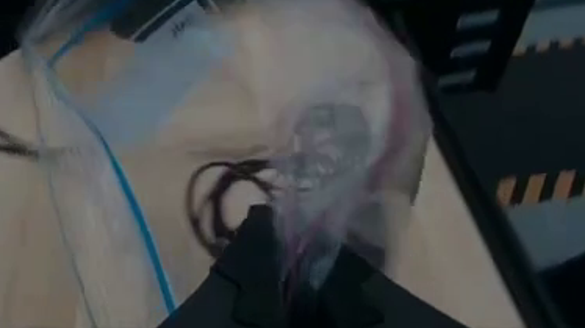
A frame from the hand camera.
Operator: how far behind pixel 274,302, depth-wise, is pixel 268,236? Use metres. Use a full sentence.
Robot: In this image, pixel 268,236 is behind pixel 274,302 by roughly 0.023 metres.
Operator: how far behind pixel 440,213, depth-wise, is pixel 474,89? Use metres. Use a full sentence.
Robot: In this image, pixel 474,89 is behind pixel 440,213 by roughly 0.309 metres.
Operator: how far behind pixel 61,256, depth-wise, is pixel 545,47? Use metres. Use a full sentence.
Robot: In this image, pixel 545,47 is behind pixel 61,256 by roughly 1.109 metres.
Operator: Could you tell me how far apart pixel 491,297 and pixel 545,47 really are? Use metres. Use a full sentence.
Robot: In the real scene, pixel 491,297 and pixel 545,47 are separated by 1.329 metres, point to point.
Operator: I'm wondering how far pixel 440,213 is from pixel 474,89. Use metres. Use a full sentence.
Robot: Measured in 3D, the distance from pixel 474,89 to pixel 440,213 is 0.356 metres.
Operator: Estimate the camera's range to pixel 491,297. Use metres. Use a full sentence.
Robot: Looking through the camera, pixel 491,297 is about 0.291 metres away.
